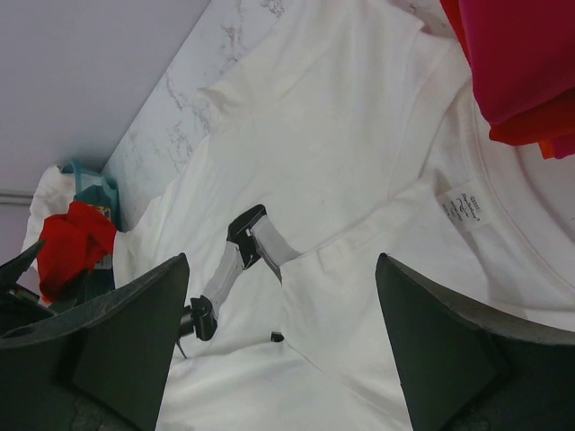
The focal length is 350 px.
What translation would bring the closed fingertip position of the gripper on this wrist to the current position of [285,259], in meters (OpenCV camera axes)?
(0.001, 0.022, 0.207)

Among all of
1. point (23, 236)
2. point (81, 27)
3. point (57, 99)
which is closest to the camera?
point (81, 27)

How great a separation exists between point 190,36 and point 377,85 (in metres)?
0.370

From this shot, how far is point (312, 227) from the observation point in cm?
33.1

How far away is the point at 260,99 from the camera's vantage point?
394 mm

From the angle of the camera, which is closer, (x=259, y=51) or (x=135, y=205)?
(x=259, y=51)

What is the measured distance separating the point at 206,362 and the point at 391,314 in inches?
15.06

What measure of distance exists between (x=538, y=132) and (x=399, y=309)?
0.337ft

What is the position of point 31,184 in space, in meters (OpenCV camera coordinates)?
(-0.590, -0.074, 0.806)

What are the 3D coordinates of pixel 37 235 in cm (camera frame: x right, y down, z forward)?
(-53.9, 4.2, 75.2)

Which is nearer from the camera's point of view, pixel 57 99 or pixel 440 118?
pixel 440 118

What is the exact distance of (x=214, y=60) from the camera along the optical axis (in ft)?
1.567

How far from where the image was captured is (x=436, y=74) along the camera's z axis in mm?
249

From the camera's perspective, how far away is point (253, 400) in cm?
38.1

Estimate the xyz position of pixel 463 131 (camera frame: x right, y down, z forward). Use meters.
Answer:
(0.120, -0.057, 0.236)

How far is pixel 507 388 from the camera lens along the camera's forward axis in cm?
6.3

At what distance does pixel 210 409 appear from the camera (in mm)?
440

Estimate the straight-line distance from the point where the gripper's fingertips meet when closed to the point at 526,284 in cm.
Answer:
15.7

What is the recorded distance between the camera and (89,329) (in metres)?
0.076

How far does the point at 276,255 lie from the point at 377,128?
0.162m

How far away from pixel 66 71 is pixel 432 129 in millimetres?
561

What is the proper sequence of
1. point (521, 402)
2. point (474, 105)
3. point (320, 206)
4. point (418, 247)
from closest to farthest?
1. point (521, 402)
2. point (474, 105)
3. point (418, 247)
4. point (320, 206)

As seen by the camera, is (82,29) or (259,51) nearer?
(259,51)

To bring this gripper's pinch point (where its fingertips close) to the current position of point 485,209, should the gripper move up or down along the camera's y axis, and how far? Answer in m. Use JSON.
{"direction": "up", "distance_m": 0.025}

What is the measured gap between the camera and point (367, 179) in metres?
0.289

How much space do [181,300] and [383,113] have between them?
0.721 ft

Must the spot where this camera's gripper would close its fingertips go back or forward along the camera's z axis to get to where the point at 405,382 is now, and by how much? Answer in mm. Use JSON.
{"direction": "back", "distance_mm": 33}
